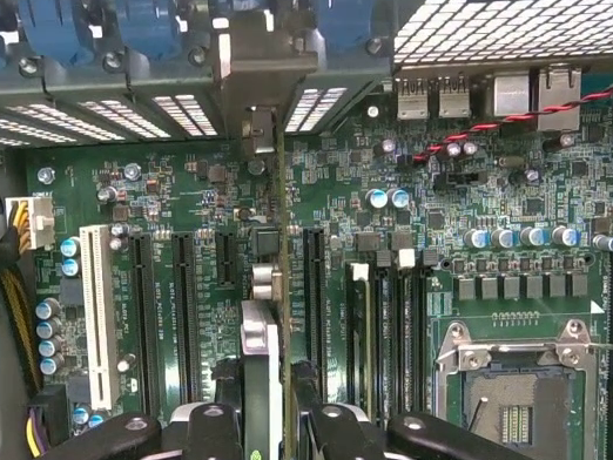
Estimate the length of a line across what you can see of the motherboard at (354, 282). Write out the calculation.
Actual span ≈ 27.3 cm
Opposite edges: (36, 267), (609, 294)
Span in pixels = sqrt((609 - 36)^2 + (294 - 267)^2) = 574 px
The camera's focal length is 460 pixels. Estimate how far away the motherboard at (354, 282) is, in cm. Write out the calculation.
Depth = focal length * actual span / span in pixels = 460 * 27.3 / 574 = 21.9 cm
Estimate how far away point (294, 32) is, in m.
0.105
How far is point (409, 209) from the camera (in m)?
0.215
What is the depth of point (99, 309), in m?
0.212
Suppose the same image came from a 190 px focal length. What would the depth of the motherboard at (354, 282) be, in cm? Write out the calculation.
Depth = focal length * actual span / span in pixels = 190 * 27.3 / 574 = 9.0 cm
